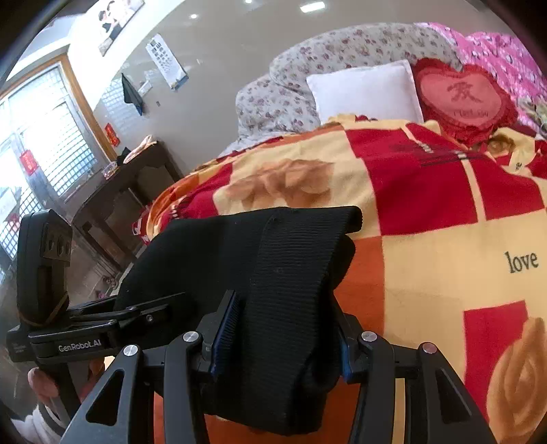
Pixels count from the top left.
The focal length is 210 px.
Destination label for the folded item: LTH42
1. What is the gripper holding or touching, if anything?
A dark piece of fabric
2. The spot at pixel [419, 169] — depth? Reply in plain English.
Depth: 7.5 inches.
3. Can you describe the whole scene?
A bedroom is seen at a tilt, with a bed covered in a red, yellow and orange patterned spread. Pillows, including a white one and a red heart-shaped one, are at the far side, and a window is on the left. In the foreground, black gripper parts are around a bunched piece of dark fabric.
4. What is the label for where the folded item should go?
The folded item should go to LTH42.
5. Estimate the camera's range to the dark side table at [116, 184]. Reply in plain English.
The dark side table at [116, 184] sits about 46.4 inches away.
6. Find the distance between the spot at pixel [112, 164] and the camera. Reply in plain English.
Close to 54.0 inches.
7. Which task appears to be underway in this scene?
Handling dark fabric over a bed
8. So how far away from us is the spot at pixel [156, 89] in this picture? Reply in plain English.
The camera is 44.0 inches from the spot at pixel [156, 89].
